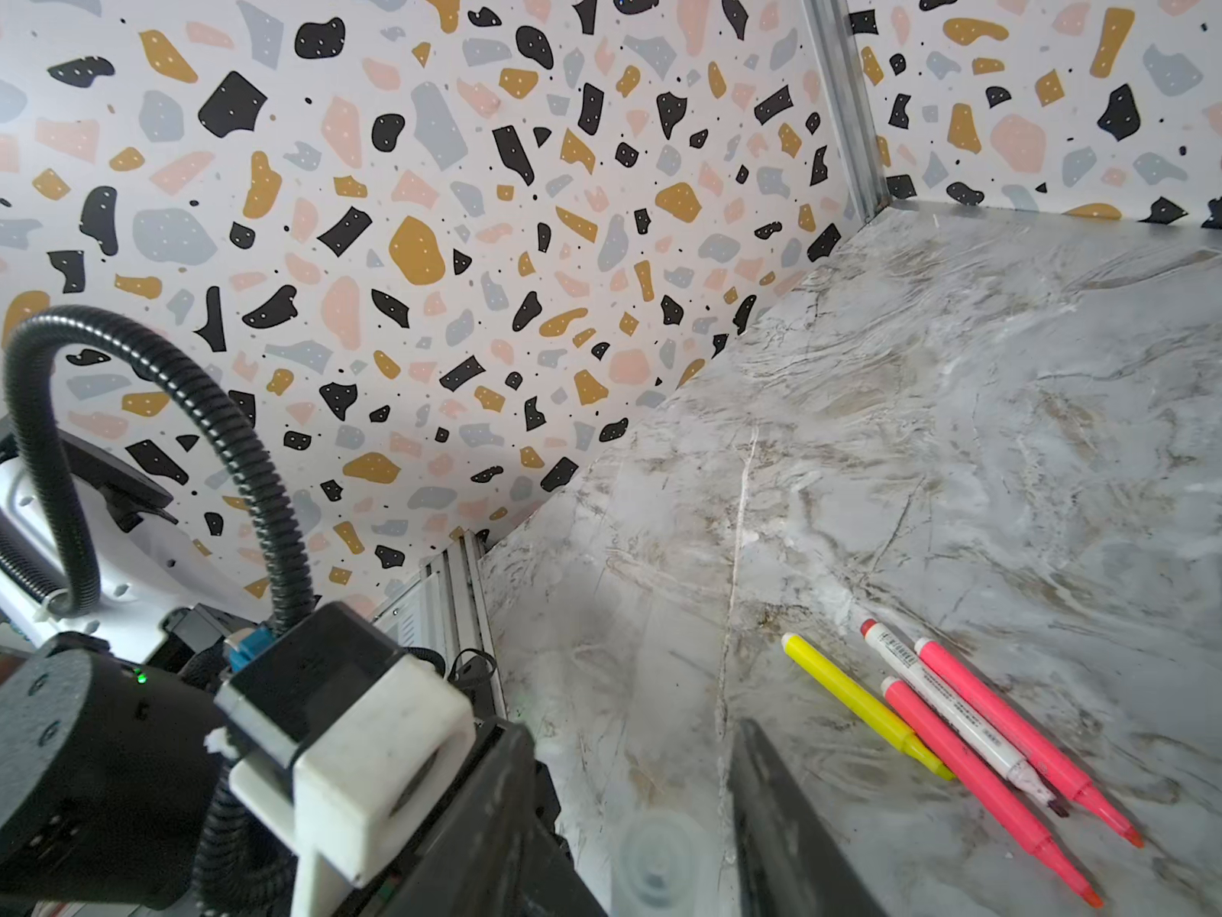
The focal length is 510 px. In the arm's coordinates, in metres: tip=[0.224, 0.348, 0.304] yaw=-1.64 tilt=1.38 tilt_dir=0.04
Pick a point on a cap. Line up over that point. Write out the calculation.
Cap: at (652, 865)
Spot straight below the gripper: below the image
Gap right in the image ≈ -0.142 m
Gap up in the image ≈ 0.063 m
Image right, in the arm's axes = (cos(yaw), sin(yaw)) = (cos(-1.64), sin(-1.64)) = (-0.069, -0.998)
Image up, in the arm's axes = (-sin(yaw), cos(yaw)) = (0.998, -0.069)
Move = gap right * image right + gap up * image up = -0.142 * (-0.069, -0.998) + 0.063 * (0.998, -0.069) = (0.073, 0.137) m
Target = tip + move = (0.224, 0.348) + (0.073, 0.137) = (0.297, 0.485) m
Length of the move = sqrt(0.073^2 + 0.137^2) = 0.155 m
Lined up before the move (within 0.02 m)? 0.155 >= 0.02, so no
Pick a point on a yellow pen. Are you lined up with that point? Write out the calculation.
Yellow pen: at (855, 697)
Spot straight below the gripper: below the image
Gap right in the image ≈ 0.018 m
Gap up in the image ≈ 0.124 m
Image right, in the arm's axes = (cos(yaw), sin(yaw)) = (cos(-1.64), sin(-1.64)) = (-0.069, -0.998)
Image up, in the arm's axes = (-sin(yaw), cos(yaw)) = (0.998, -0.069)
Move = gap right * image right + gap up * image up = 0.018 * (-0.069, -0.998) + 0.124 * (0.998, -0.069) = (0.123, -0.027) m
Target = tip + move = (0.224, 0.348) + (0.123, -0.027) = (0.347, 0.321) m
Length of the move = sqrt(0.123^2 + (-0.027)^2) = 0.126 m
Lined up (within 0.02 m)? 0.126 >= 0.02, so no
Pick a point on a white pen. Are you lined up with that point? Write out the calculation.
White pen: at (960, 710)
Spot straight below the gripper: below the image
Gap right in the image ≈ 0.073 m
Gap up in the image ≈ 0.101 m
Image right, in the arm's axes = (cos(yaw), sin(yaw)) = (cos(-1.64), sin(-1.64)) = (-0.069, -0.998)
Image up, in the arm's axes = (-sin(yaw), cos(yaw)) = (0.998, -0.069)
Move = gap right * image right + gap up * image up = 0.073 * (-0.069, -0.998) + 0.101 * (0.998, -0.069) = (0.096, -0.080) m
Target = tip + move = (0.224, 0.348) + (0.096, -0.080) = (0.320, 0.268) m
Length of the move = sqrt(0.096^2 + (-0.080)^2) = 0.125 m
Lined up (within 0.02 m)? 0.125 >= 0.02, so no
